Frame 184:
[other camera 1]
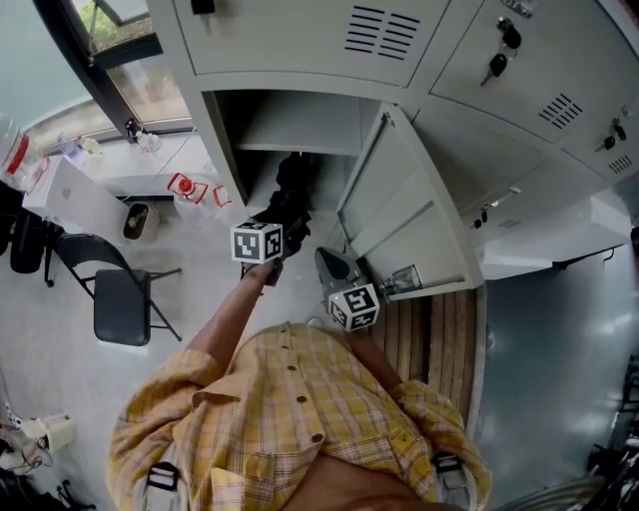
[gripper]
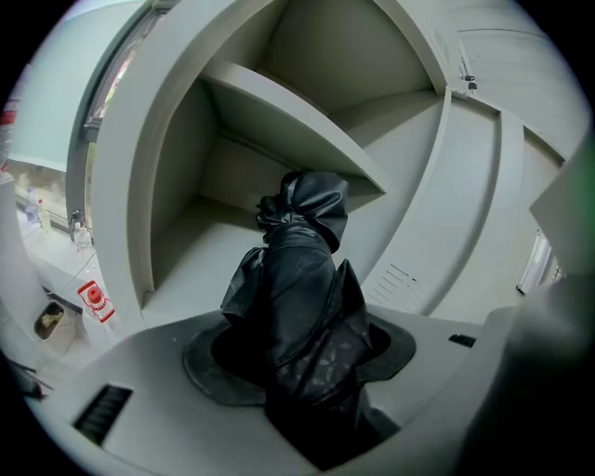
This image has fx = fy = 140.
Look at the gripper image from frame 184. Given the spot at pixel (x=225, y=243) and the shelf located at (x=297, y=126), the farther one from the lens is the spot at pixel (x=225, y=243).
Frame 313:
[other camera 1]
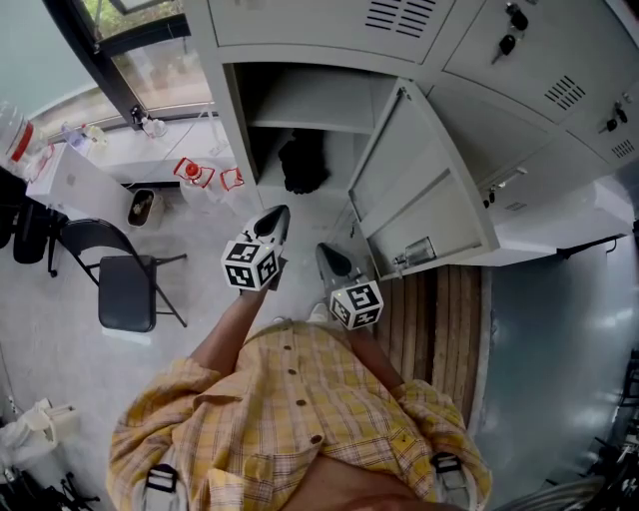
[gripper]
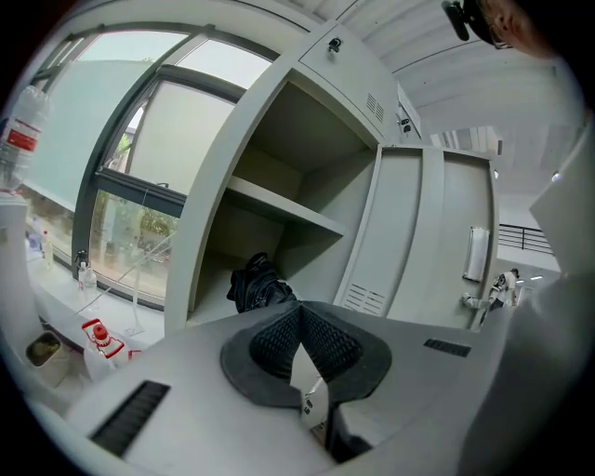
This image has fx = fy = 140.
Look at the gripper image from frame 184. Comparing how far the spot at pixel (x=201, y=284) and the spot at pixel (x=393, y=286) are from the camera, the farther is the spot at pixel (x=393, y=286).
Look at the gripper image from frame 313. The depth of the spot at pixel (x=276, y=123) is 31.6 centimetres.
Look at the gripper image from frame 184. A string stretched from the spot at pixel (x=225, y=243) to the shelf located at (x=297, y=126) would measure 21.4 centimetres.
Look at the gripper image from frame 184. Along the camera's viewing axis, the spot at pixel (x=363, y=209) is 23.6 centimetres out.
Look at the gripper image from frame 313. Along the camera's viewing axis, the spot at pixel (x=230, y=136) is 13.8 centimetres out.
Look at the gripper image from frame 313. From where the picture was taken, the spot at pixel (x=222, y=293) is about 25.1 centimetres away.
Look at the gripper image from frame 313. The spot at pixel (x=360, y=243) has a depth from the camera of 26.0 centimetres.
